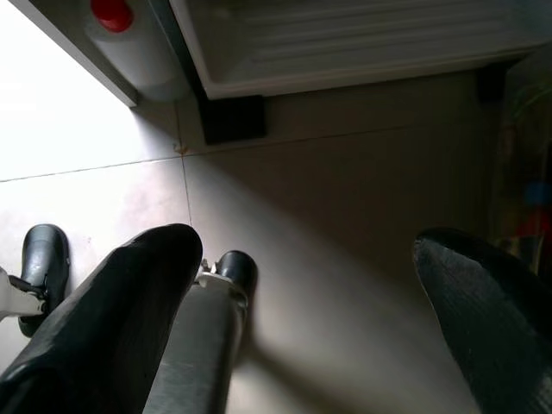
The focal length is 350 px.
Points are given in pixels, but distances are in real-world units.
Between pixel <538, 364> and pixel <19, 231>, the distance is 795 mm.
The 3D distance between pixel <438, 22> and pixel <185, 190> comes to 523 mm.
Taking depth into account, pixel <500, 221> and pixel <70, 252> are 808 mm apart.
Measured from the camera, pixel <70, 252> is 645 mm away.
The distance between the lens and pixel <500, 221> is 648 mm.
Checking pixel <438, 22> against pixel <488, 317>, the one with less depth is pixel <488, 317>.
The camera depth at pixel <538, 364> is 59 mm.
